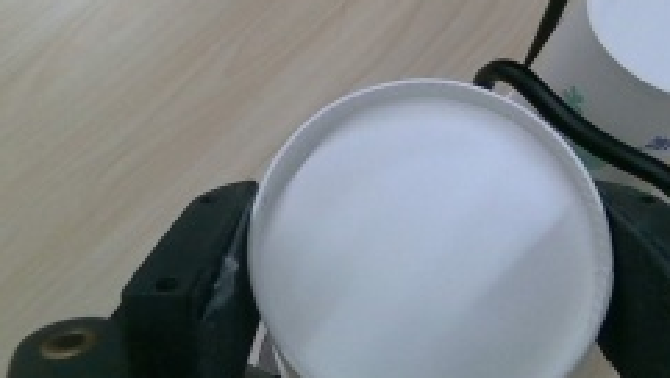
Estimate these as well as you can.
farther-by the spot at x=143, y=115 vs the spot at x=624, y=12 (millimetres): 146
farther-by the spot at x=632, y=151 vs the spot at x=232, y=223 (millimetres): 61
depth to the gripped cup at x=429, y=257 (millimetres): 86
sensor-to-spot at x=360, y=182 distance (millimetres): 90
the spot at x=232, y=176 z-depth (millimetres): 293
